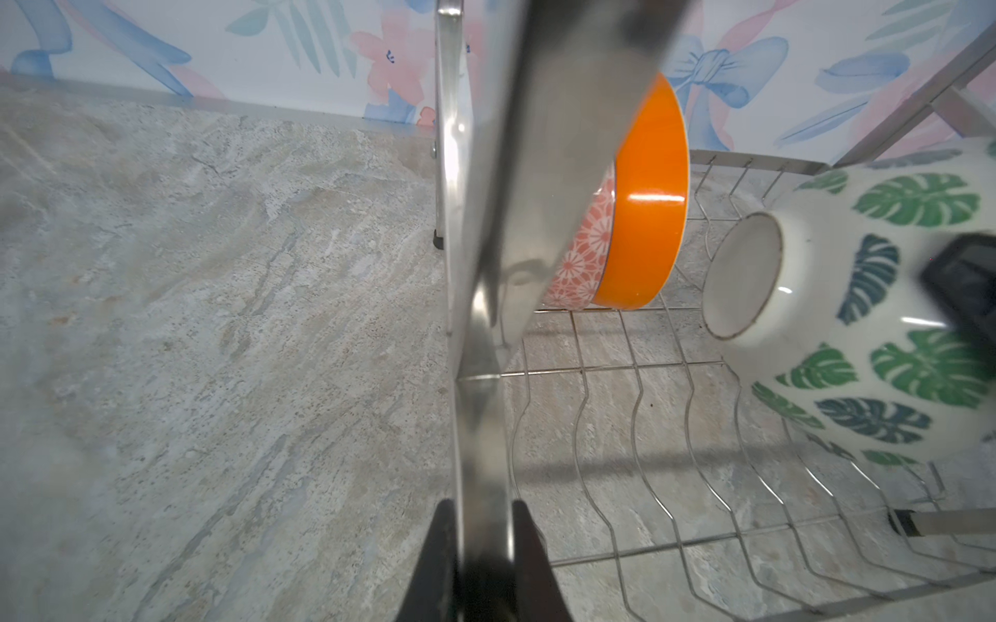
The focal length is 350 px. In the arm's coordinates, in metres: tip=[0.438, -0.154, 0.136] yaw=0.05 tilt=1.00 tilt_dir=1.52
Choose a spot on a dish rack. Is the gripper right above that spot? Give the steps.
Dish rack: pixel (480, 420)
Spot straight below the gripper: (487, 520)
Error right in the image ≈ -0.006 m
Error up in the image ≈ 0.017 m
Image right, in the arm's axes = (cos(yaw), sin(yaw)) = (cos(0.05), sin(0.05)) = (0.999, 0.050)
Image up, in the arm's axes = (-sin(yaw), cos(yaw)) = (-0.050, 0.999)
Move = error right * image right + error up * image up = -0.006 * (0.999, 0.050) + 0.017 * (-0.050, 0.999) = (-0.007, 0.017) m
Target = tip + move = (0.438, -0.154) + (-0.007, 0.017) = (0.431, -0.137) m
Distance to move = sqrt((-0.007)^2 + 0.017^2) = 0.018 m
Lined up (within 0.02 m)? 0.018 < 0.02, so yes
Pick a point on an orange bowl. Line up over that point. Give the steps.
Orange bowl: pixel (646, 215)
Spot straight below the gripper: (487, 520)
Error right in the image ≈ 0.065 m
Error up in the image ≈ 0.103 m
Image right, in the arm's axes = (cos(yaw), sin(yaw)) = (cos(0.05), sin(0.05)) = (0.999, 0.050)
Image up, in the arm's axes = (-sin(yaw), cos(yaw)) = (-0.050, 0.999)
Move = error right * image right + error up * image up = 0.065 * (0.999, 0.050) + 0.103 * (-0.050, 0.999) = (0.060, 0.106) m
Target = tip + move = (0.438, -0.154) + (0.060, 0.106) = (0.498, -0.048) m
Distance to move = sqrt(0.060^2 + 0.106^2) = 0.122 m
Lined up already (within 0.02 m)? 0.122 >= 0.02, so no
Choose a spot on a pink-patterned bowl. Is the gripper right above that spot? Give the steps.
Pink-patterned bowl: pixel (585, 253)
Spot straight below the gripper: (487, 520)
Error right in the image ≈ 0.043 m
Error up in the image ≈ 0.094 m
Image right, in the arm's axes = (cos(yaw), sin(yaw)) = (cos(0.05), sin(0.05)) = (0.999, 0.050)
Image up, in the arm's axes = (-sin(yaw), cos(yaw)) = (-0.050, 0.999)
Move = error right * image right + error up * image up = 0.043 * (0.999, 0.050) + 0.094 * (-0.050, 0.999) = (0.038, 0.096) m
Target = tip + move = (0.438, -0.154) + (0.038, 0.096) = (0.476, -0.058) m
Distance to move = sqrt(0.038^2 + 0.096^2) = 0.103 m
Lined up (within 0.02 m)? 0.103 >= 0.02, so no
